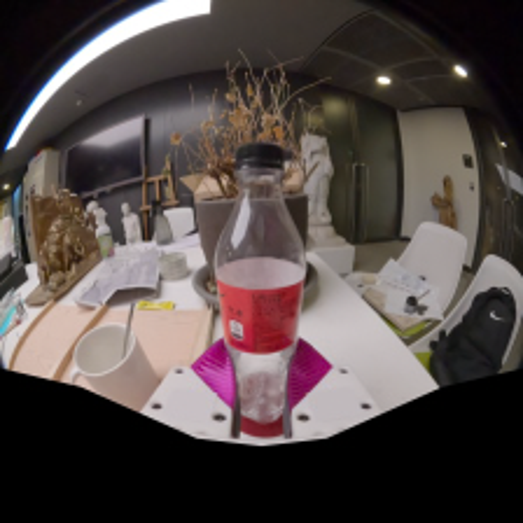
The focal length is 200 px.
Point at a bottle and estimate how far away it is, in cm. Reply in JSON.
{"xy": [260, 265], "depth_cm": 9.0}
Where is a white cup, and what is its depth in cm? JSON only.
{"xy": [131, 379], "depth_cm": 13.9}
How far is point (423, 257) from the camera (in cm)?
85.2
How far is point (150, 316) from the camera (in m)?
0.347
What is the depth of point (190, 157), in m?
2.021
